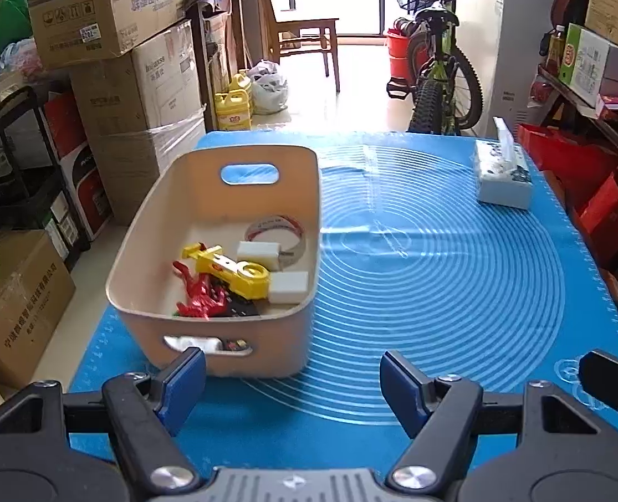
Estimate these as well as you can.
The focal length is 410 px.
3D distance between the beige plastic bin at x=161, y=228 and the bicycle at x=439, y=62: 40.1 inches
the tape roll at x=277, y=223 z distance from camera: 22.9 inches
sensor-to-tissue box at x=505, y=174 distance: 23.2 inches
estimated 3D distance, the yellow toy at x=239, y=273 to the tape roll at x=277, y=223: 5.9 inches
